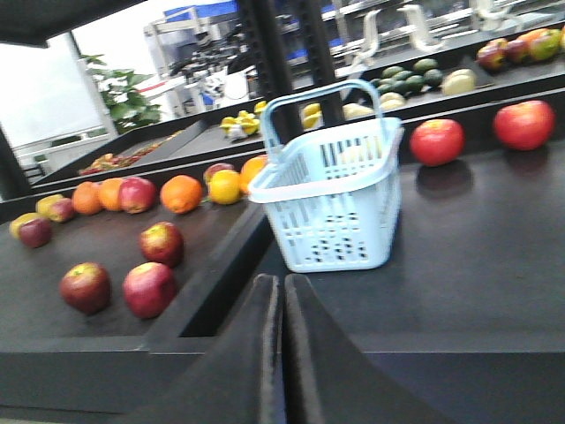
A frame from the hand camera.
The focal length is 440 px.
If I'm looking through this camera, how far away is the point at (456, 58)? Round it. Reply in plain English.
About 1.6 metres.
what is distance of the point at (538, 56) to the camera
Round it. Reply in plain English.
Estimated at 1.4 metres.
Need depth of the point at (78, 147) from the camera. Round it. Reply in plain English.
Roughly 2.3 metres.
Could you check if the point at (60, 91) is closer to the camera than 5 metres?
yes
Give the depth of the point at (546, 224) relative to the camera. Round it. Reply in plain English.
Looks like 0.6 metres.
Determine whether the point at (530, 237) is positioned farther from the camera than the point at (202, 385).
yes
